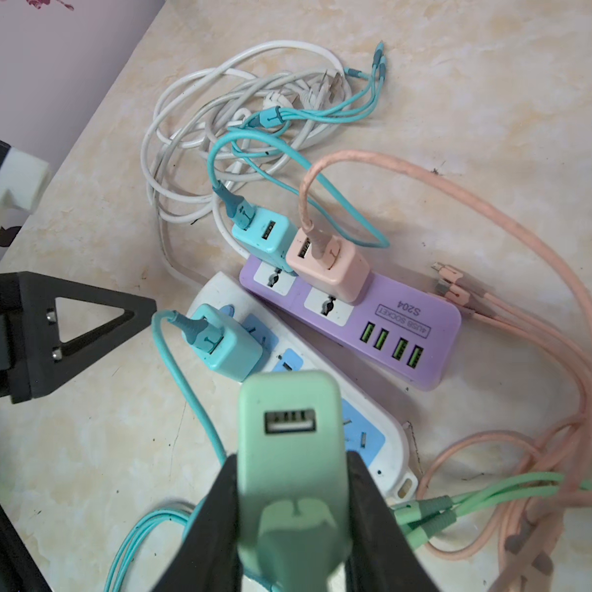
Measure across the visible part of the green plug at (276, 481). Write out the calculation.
Actual span ≈ 2.5 cm
Edge pixels: (237, 481), (348, 481)
Span in the image = 348 - 237 = 111 px
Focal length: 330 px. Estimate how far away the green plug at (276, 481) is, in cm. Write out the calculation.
Distance = focal length * actual span / span in the image = 330 * 2.5 / 111 = 7.4 cm
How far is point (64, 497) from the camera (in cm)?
29.5
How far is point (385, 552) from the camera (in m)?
0.06
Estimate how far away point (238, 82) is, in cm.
40.9
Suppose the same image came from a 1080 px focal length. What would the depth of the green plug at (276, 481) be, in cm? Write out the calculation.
Distance = focal length * actual span / span in the image = 1080 * 2.5 / 111 = 24.3 cm
